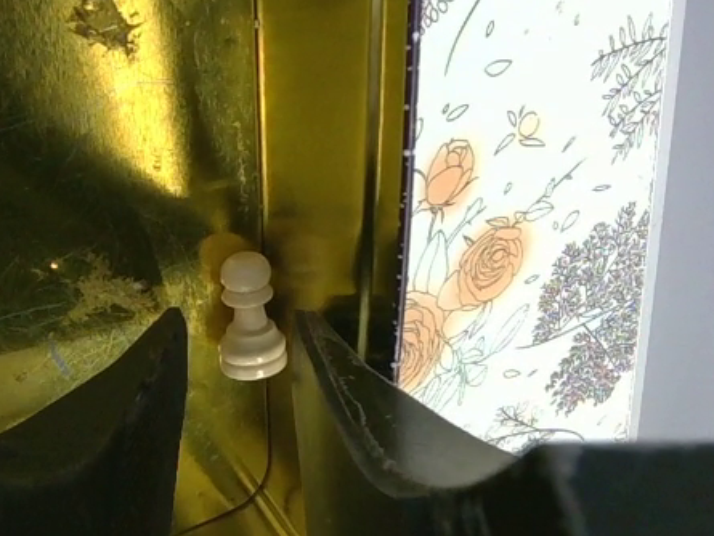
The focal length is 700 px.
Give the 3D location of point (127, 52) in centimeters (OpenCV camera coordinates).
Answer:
(-4.4, -4.1, 12.6)

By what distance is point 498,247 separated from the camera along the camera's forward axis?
0.221 m

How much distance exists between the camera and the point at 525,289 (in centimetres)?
23.8

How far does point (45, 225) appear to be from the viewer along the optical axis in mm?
130

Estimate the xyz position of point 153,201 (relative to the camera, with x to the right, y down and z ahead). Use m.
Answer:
(-0.043, -0.014, 0.142)

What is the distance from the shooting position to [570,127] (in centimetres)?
21.6

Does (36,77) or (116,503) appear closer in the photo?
(116,503)

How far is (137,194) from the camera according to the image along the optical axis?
0.458ft

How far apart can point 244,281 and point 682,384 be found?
0.292 metres

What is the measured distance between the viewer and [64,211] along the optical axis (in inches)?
5.18

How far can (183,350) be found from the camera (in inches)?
5.06

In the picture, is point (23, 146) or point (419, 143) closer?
point (23, 146)

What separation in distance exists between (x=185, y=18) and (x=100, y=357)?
3.00 inches

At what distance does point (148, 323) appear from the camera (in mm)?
154

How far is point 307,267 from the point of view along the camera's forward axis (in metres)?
0.166

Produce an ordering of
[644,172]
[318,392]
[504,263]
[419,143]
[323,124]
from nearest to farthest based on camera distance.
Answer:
1. [318,392]
2. [323,124]
3. [419,143]
4. [504,263]
5. [644,172]

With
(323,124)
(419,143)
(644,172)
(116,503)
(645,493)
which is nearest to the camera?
(645,493)

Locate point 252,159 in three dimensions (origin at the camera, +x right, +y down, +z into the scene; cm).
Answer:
(-2.3, -2.4, 15.2)

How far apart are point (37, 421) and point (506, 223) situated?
16.3 cm

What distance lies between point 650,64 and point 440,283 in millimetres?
94

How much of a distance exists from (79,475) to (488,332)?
190 millimetres

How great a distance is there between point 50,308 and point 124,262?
1.8 cm

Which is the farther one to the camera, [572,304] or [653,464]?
[572,304]
